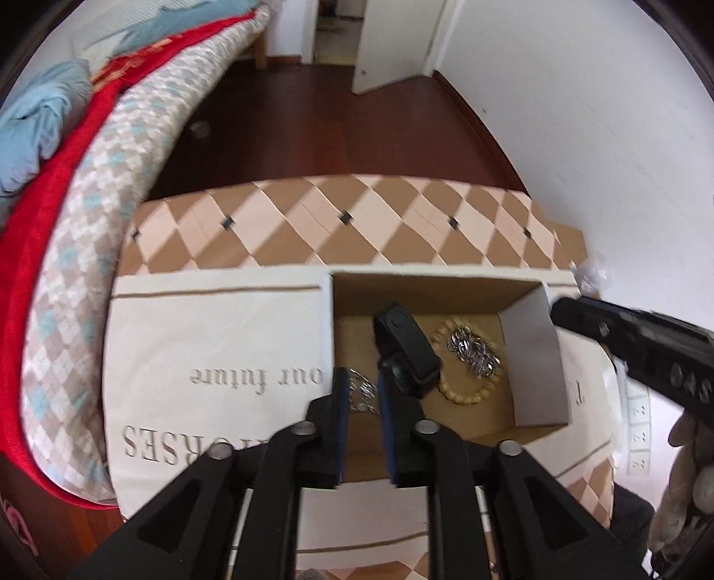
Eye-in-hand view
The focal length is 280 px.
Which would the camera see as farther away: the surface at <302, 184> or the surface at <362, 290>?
surface at <302, 184>
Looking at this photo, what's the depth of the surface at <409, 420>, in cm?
8.4
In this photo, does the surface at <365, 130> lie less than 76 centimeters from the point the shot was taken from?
No
